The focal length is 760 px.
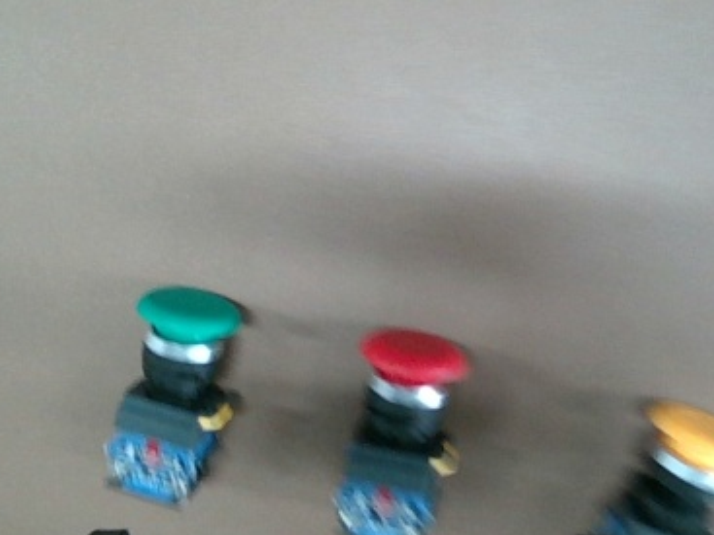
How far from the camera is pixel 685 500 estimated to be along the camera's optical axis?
0.26m

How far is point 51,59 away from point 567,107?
20.0cm

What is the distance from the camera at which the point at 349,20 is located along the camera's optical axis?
281 mm

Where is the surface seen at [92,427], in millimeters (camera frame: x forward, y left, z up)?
(326, 112, -68)

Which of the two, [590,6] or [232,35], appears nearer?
[590,6]

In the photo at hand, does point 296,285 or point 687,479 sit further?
point 296,285

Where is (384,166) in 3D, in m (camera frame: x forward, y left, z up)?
(0.287, -0.011, 0.038)

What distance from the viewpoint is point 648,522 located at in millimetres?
265

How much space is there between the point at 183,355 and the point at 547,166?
0.15m

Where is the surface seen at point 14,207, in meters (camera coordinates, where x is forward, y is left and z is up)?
(0.316, 0.139, 0.024)

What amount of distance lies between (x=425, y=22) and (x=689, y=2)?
0.09 meters

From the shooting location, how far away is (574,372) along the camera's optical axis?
0.939 ft

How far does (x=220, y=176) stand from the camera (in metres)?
0.30

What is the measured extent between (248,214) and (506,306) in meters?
0.11

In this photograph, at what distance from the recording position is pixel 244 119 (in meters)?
0.29

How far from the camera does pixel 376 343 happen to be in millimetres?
275

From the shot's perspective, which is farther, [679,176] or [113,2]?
[113,2]

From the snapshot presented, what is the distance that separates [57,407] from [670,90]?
277mm

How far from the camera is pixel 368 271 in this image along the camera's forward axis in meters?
0.29

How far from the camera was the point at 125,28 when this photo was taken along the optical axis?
0.30 metres

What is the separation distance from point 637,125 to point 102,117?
205 mm
